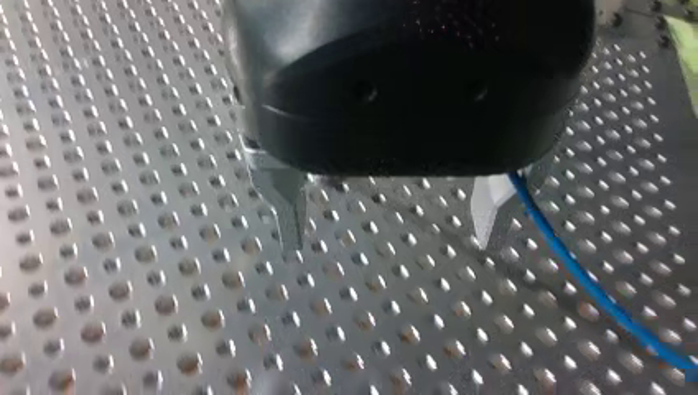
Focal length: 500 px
How far away from the viewer does the spot at [626, 89] sit? Roughly is fine. Spell it out. -> Fourteen inches
Work out how far the spot at [636, 18] is from the camera's viewpoint. Roughly is fine. Spell it out. -> Seventeen inches
How far is the spot at [117, 331] from where the picture was taken? Roughly is fine. Spell it out. -> Eight inches
